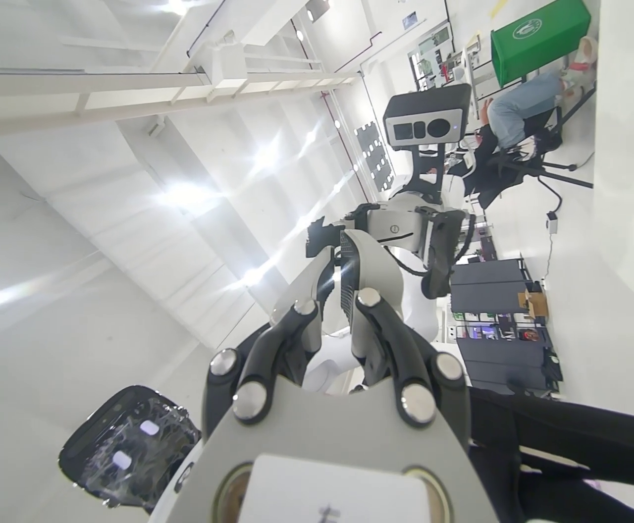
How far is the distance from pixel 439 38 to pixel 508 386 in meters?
7.20

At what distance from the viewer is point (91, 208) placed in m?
2.94

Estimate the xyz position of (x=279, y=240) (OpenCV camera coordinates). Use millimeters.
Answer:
(-1293, -82, 5015)

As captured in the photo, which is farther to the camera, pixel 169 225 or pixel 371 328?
pixel 169 225

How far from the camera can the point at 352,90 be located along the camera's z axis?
645.0 centimetres

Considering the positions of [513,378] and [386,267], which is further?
[513,378]

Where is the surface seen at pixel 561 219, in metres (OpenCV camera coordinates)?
(2.487, -0.275, 2.429)

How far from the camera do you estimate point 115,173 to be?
3.13m

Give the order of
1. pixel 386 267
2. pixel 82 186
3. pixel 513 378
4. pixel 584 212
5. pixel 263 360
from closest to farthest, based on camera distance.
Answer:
1. pixel 263 360
2. pixel 386 267
3. pixel 584 212
4. pixel 82 186
5. pixel 513 378

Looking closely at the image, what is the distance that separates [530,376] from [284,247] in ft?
16.76

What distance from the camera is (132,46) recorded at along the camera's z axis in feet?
10.34

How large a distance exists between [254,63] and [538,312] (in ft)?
23.83

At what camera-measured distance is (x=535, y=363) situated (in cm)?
365.8

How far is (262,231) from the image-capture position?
474.9 centimetres

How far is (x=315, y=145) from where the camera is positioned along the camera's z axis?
19.531ft

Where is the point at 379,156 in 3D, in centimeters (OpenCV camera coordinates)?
(127.7, -257.7, 645.2)

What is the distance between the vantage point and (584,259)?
2.10 metres

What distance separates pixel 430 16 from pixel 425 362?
7288 mm

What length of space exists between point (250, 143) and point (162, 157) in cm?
160.2

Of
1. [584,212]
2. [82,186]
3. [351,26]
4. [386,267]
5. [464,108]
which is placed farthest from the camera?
[351,26]

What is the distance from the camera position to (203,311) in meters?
3.82

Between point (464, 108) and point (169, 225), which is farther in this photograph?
point (169, 225)

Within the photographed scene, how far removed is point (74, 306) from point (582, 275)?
19.758 feet
